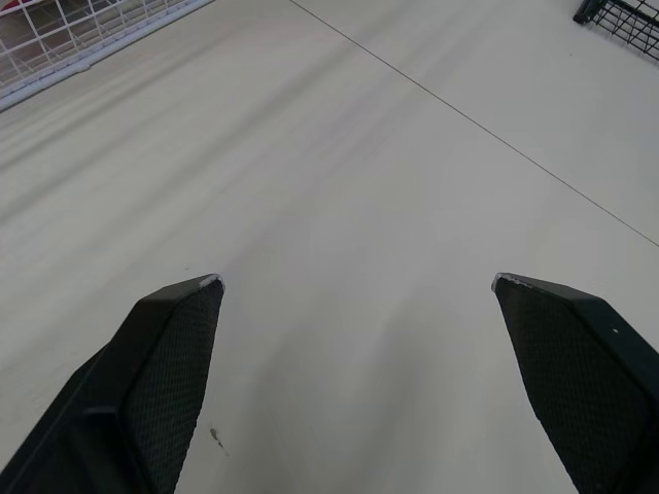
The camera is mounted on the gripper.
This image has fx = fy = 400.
**Depth of point <224, 217> from the viewer, in millimetres?**
206 mm

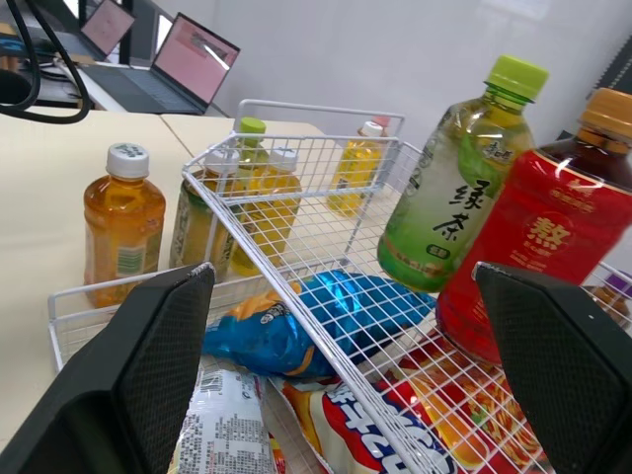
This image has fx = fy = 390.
**Depth of point <232, 292> from the viewer, in millimetres?**
390 mm

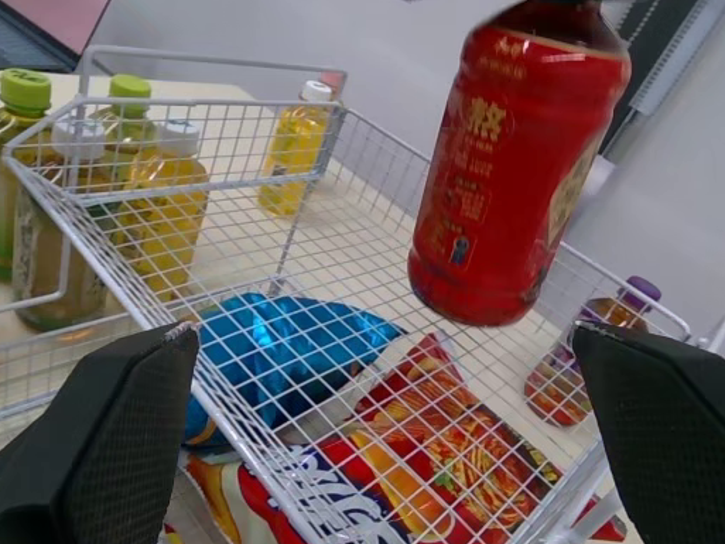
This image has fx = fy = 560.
**Depth of point <508, 215> from the viewer, in millimetres?**
196 mm

